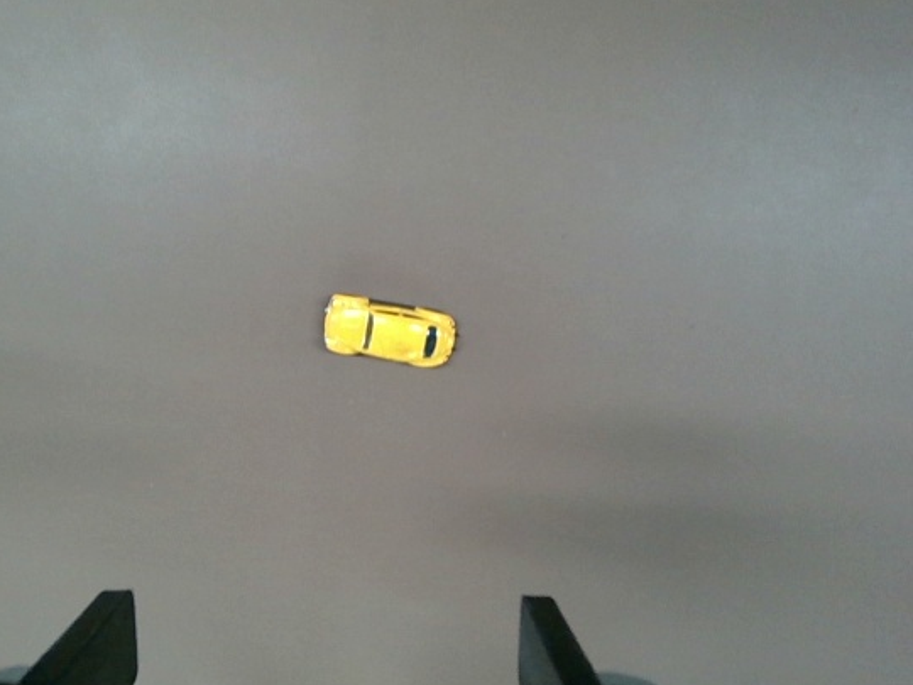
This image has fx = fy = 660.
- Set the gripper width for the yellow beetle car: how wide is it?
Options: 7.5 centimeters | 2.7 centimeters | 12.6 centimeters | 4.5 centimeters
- 4.5 centimeters
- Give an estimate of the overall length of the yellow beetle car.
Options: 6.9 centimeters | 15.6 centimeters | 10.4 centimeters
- 10.4 centimeters
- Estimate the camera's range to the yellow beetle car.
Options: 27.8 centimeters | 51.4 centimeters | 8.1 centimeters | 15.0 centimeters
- 51.4 centimeters
